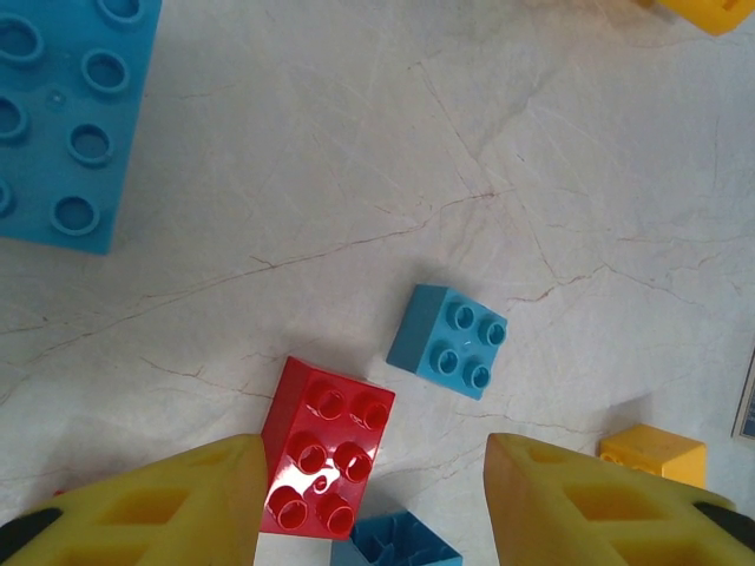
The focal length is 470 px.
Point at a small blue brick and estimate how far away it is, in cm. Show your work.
Location: (448, 340)
Opposite edges: (402, 318), (495, 357)
Size in the image = sqrt((495 - 402)**2 + (357 - 318)**2) = 101 px
True size ~ 3.6 cm
Depth = focal length * true size / size in the image = 470 * 3.6 / 101 = 16.8 cm
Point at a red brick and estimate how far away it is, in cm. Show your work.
Location: (325, 448)
Opposite edges: (289, 534), (342, 375)
Size in the image = sqrt((342 - 289)**2 + (534 - 375)**2) = 168 px
True size ~ 4.7 cm
Depth = focal length * true size / size in the image = 470 * 4.7 / 168 = 13.1 cm
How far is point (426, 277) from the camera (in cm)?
17.5
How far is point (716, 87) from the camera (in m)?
0.274
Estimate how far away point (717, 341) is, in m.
0.291
